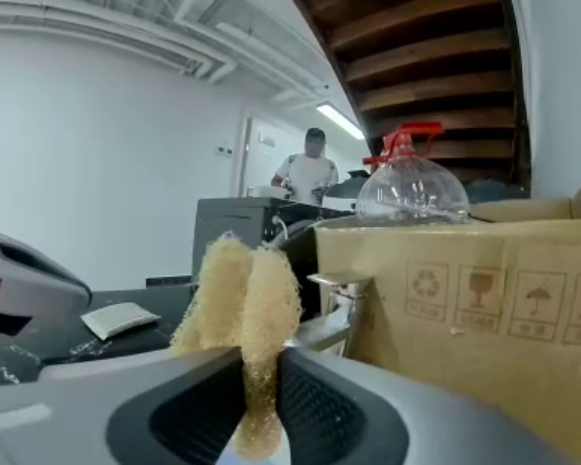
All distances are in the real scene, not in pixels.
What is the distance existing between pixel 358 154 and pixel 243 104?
7.949 feet

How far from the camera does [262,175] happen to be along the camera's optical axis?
2.925 meters

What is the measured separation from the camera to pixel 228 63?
1885mm

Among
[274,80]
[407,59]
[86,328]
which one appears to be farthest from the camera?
[274,80]

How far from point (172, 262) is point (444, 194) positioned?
2.356m

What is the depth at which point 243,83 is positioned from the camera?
2496 millimetres

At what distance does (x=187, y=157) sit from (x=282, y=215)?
6.328 feet

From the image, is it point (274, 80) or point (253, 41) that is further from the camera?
point (274, 80)

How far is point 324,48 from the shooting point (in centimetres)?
141.8

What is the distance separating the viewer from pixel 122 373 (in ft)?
0.186

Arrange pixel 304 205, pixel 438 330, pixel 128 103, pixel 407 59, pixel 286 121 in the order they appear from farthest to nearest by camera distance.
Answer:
pixel 286 121 > pixel 128 103 > pixel 407 59 > pixel 304 205 > pixel 438 330

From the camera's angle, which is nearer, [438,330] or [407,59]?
[438,330]

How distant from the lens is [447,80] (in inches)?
49.53

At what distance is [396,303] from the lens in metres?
0.273

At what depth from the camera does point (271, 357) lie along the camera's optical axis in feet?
0.307

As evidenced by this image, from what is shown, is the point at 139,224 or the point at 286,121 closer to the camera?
the point at 139,224

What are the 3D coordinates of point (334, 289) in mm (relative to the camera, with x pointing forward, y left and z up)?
(290, -58, -74)

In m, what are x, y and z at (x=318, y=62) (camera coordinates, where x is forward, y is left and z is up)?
(2.144, -0.342, 1.841)

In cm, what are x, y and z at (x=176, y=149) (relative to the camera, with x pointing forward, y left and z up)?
(206.0, 114.3, 85.7)

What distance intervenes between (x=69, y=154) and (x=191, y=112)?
4.188ft

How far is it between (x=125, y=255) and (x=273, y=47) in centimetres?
240.7

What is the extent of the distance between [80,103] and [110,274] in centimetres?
158.2

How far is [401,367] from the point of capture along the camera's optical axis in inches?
10.52
